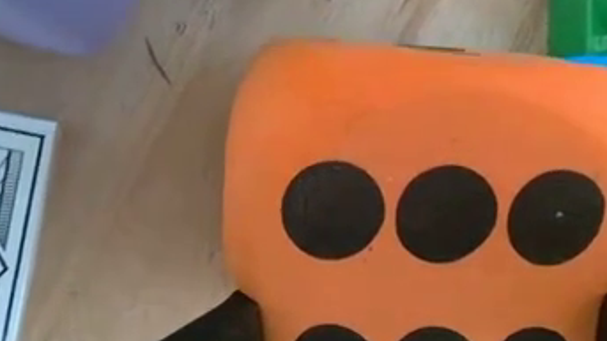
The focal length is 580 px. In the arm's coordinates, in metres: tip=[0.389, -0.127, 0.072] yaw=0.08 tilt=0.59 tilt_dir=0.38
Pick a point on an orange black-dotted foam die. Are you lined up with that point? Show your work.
Orange black-dotted foam die: pixel (443, 174)
Where the gripper would land: (423, 306)
Error right in the image ≈ -0.005 m (measured in the arm's xy plane; from this camera angle, the point appears right of the landing spot)
Error up in the image ≈ 0.026 m
Image right, in the arm's axes = (cos(yaw), sin(yaw)) = (cos(0.08), sin(0.08)) = (0.997, 0.080)
Image up, in the arm's axes = (-sin(yaw), cos(yaw)) = (-0.080, 0.997)
Move = error right × image right + error up × image up = -0.005 × (0.997, 0.080) + 0.026 × (-0.080, 0.997) = (-0.007, 0.026) m
Goal = tip + move = (0.389, -0.127) + (-0.007, 0.026) = (0.382, -0.101) m
Distance to move = √((-0.007)² + 0.026²) = 0.027 m
Lined up (within 0.02 m)? 0.027 ≥ 0.02, so no
